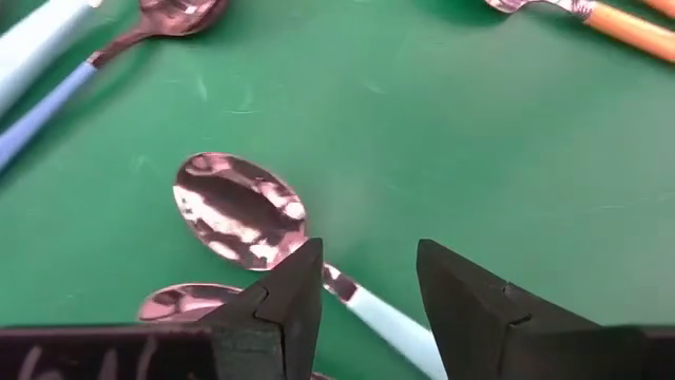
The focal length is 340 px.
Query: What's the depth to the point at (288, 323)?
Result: Approximately 6.1 centimetres.
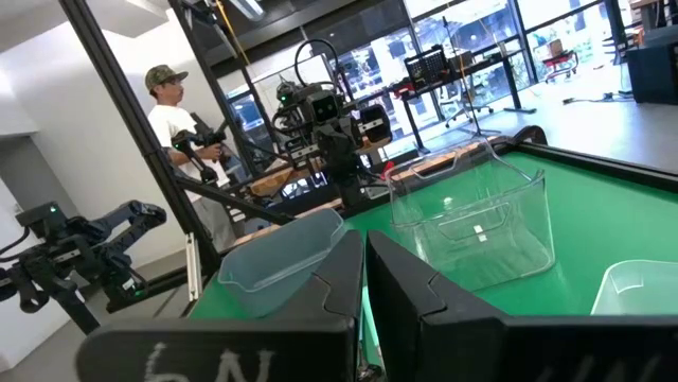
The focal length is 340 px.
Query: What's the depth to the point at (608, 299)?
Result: Approximately 23.5 centimetres.
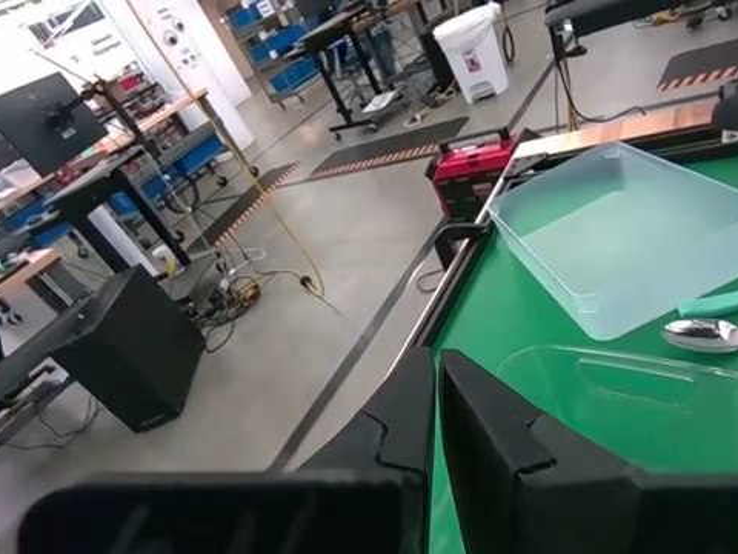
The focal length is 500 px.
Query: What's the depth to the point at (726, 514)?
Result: Approximately 3.4 centimetres.
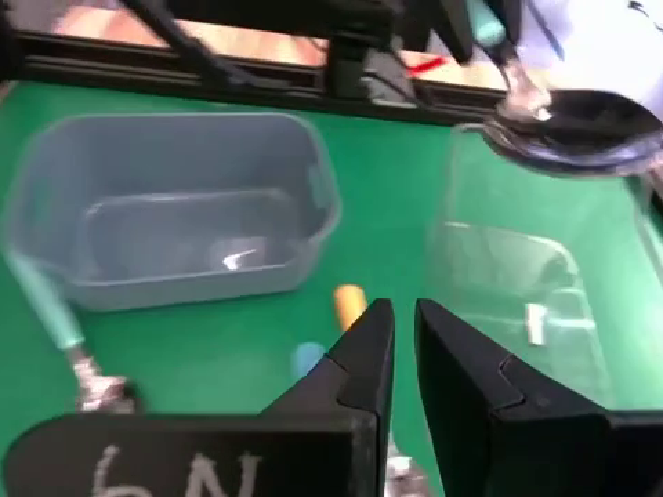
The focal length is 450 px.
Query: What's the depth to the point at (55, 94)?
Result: Approximately 50.0 centimetres.
